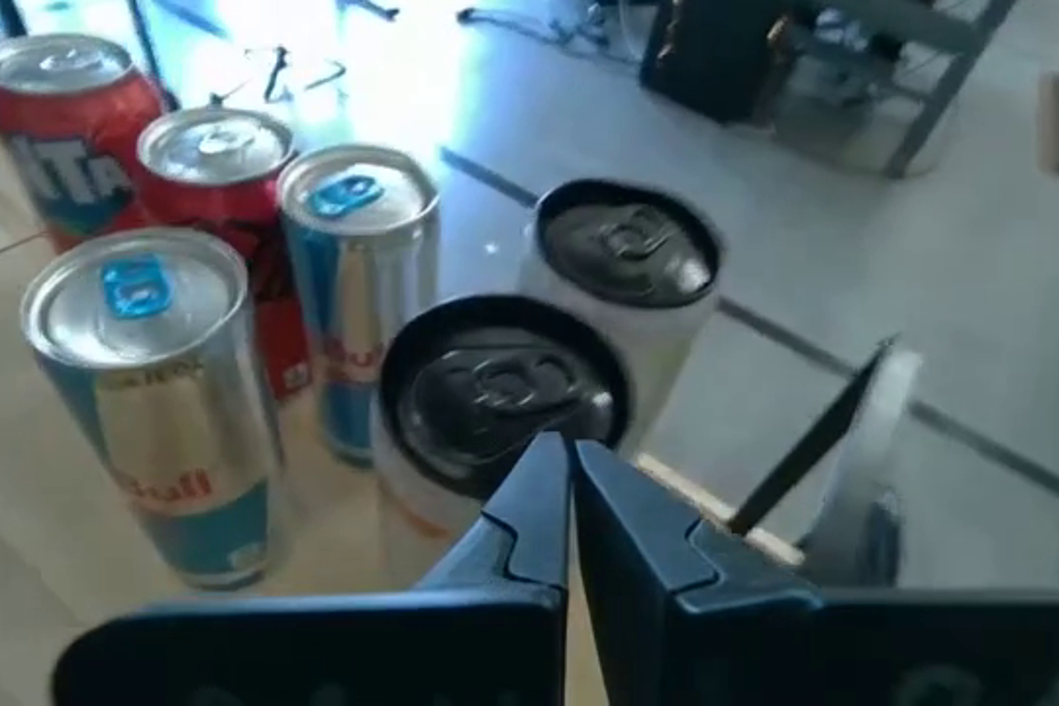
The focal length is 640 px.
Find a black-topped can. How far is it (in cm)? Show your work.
Position in the image: (501, 371)
Edge pixels: (379, 472), (593, 330)
Size in the image = √((593 - 379)² + (472 - 330)²) = 257 px
Physical size ≈ 6.3 cm
Depth = focal length · physical size / size in the image = 640 · 6.3 / 257 = 15.7 cm
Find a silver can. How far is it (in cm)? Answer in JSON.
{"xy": [134, 310], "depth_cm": 15.9}
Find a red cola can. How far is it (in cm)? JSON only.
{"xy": [212, 150], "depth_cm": 23.1}
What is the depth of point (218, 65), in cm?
243.2
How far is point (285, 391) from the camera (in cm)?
29.8
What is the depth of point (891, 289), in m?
1.965
